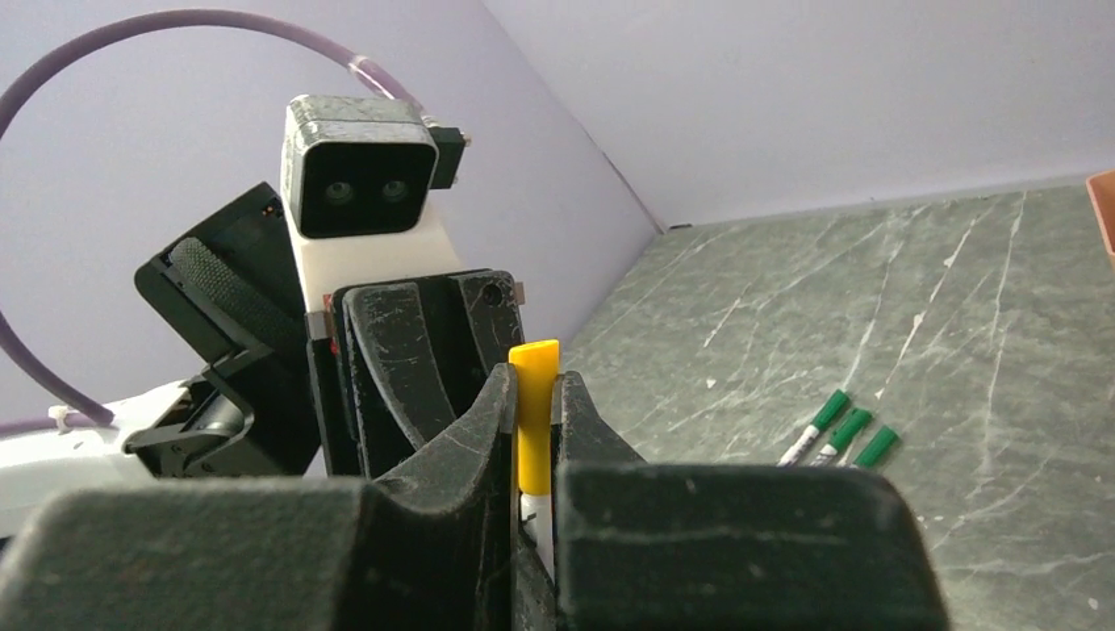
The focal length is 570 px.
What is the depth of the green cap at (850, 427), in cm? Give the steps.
Physical span ~ 3.9 cm
Edge pixels: (834, 446), (865, 410)
Span in the image = sqrt((865 - 834)**2 + (446 - 410)**2) = 48 px
Distance from the camera = focal length * physical span / span in the image = 570 * 3.9 / 48 = 46.3 cm
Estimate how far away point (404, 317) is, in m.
0.180
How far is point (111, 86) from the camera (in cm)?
62.2
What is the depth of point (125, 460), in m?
0.274
